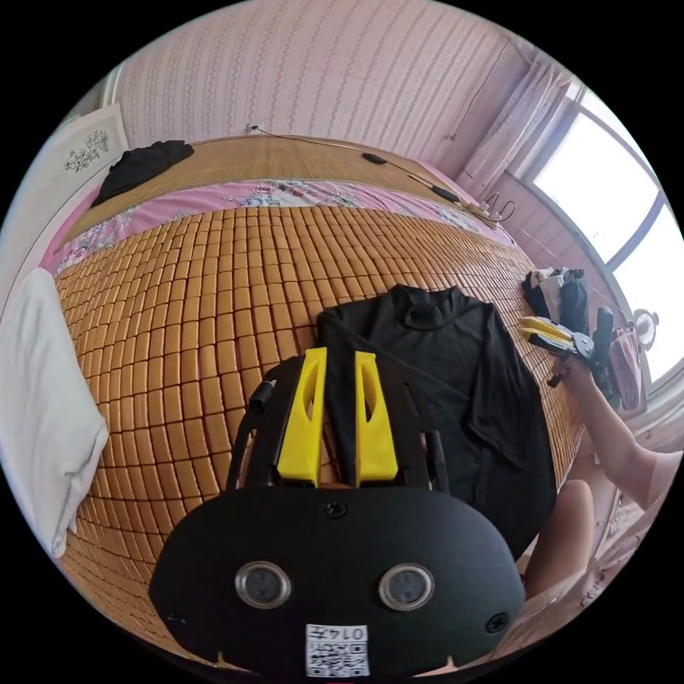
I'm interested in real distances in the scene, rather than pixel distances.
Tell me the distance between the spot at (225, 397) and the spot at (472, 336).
about 40.1 centimeters
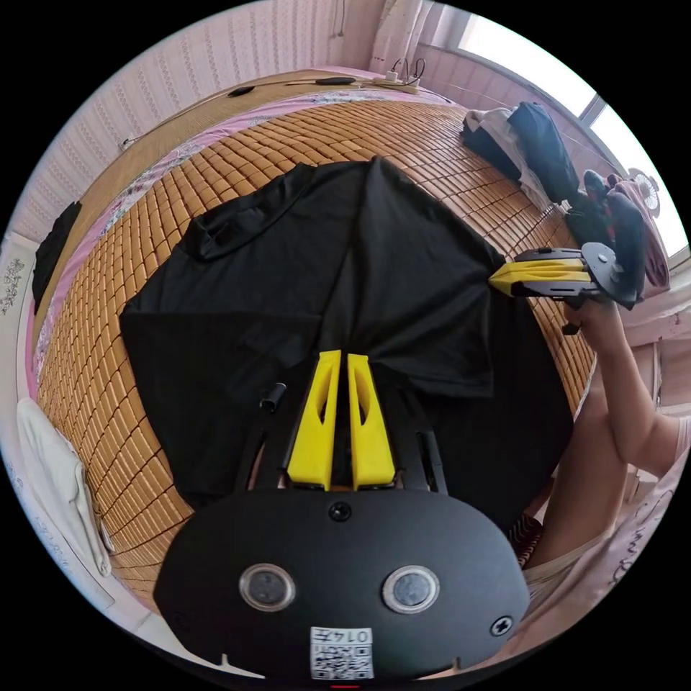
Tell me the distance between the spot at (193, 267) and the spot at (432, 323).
about 26.2 centimeters
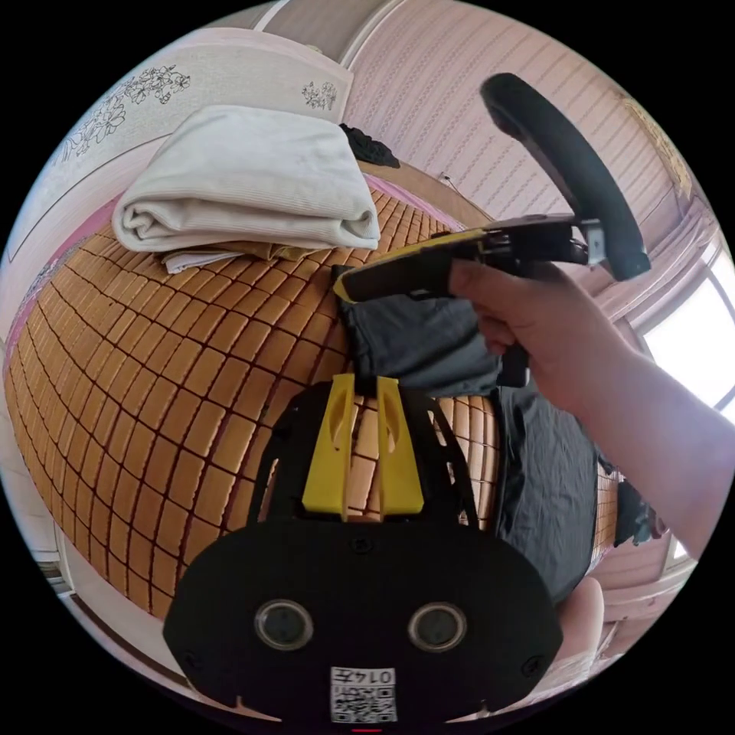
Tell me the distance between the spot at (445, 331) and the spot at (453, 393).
about 8.3 centimeters
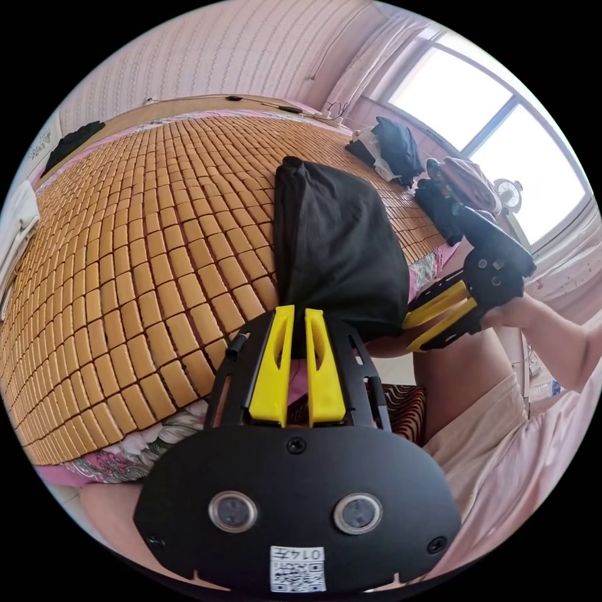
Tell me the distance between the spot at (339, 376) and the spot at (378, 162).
about 73.0 centimeters
